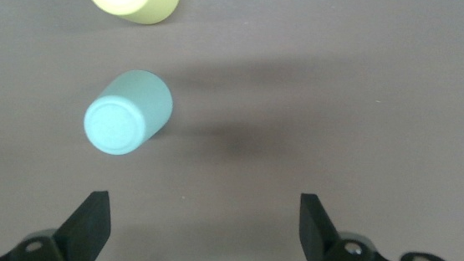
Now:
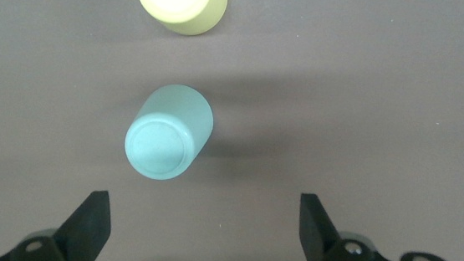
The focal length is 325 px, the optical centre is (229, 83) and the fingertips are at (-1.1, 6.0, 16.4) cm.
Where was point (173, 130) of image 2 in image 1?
[125, 111]
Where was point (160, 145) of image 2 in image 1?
[115, 124]
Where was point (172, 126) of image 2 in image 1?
[124, 107]
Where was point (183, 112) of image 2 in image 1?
[136, 95]
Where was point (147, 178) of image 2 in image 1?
[106, 153]
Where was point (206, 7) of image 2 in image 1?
out of view
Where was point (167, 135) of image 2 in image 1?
[120, 115]
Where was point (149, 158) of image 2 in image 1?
[105, 136]
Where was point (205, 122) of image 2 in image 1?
[162, 103]
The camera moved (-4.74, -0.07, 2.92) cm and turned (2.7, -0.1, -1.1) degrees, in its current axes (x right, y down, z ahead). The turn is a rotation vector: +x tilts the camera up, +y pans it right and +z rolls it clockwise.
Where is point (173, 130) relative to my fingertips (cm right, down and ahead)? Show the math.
Match in image 1: (125, 111)
Lens distortion: small
Corrected for the turn = (125, 111) rotated by (-2.7, 0.1, 1.1) degrees = (124, 124)
Shift in x = 124 − 173 = -49 px
Pixels from centre = 124 − 229 = -105 px
Depth = (focal length × move right − pixels from centre × move ahead) ÷ shift = (325 × (-4.74) − (-105) × 2.92) ÷ (-49) = (-1540.5 − (-306.6)) ÷ (-49) = -1233.9 ÷ (-49) = 25.2 cm
Right of the camera = (x − centre x) × depth ÷ focal length = (173 − 229) × 25.2 ÷ 325 = -4.3 cm
Down from the camera = (y − centre y) × depth ÷ focal length = (130 − 83) × 25.2 ÷ 325 = 3.6 cm
From the fingertips = (right, down, depth) − fingertips = (-4.3, 3.6, 25.2) − (-1.1, 6.0, 16.4) = (-3.2, -2.4, 8.8) cm
Between the fingers? no
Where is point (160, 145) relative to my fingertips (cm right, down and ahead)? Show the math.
Match in image 1: (115, 124)
Lens distortion: small
Corrected for the turn = (115, 124) rotated by (-2.7, 0.1, 1.1) degrees = (114, 137)
Shift in x = 114 − 160 = -46 px
Pixels from centre = 114 − 229 = -115 px
Depth = (focal length × move right − pixels from centre × move ahead) ÷ shift = (325 × (-4.74) − (-115) × 2.92) ÷ (-46) = (-1540.5 − (-335.8)) ÷ (-46) = -1204.7 ÷ (-46) = 26.2 cm
Right of the camera = (x − centre x) × depth ÷ focal length = (160 − 229) × 26.2 ÷ 325 = -5.6 cm
Down from the camera = (y − centre y) × depth ÷ focal length = (145 − 83) × 26.2 ÷ 325 = 5.0 cm
From the fingertips = (right, down, depth) − fingertips = (-5.6, 5.0, 26.2) − (-1.1, 6.0, 16.4) = (-4.5, -1.0, 9.8) cm
Between the fingers? no
